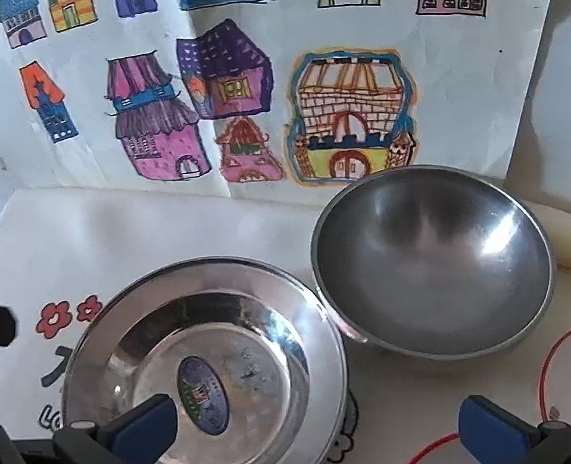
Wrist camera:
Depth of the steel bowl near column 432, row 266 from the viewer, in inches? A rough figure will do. 9
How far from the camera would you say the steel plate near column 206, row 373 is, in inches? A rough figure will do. 9
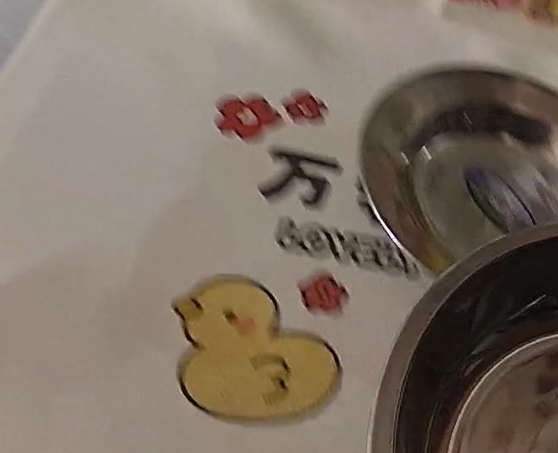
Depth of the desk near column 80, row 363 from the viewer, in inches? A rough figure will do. 10
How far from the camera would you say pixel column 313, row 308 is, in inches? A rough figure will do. 10
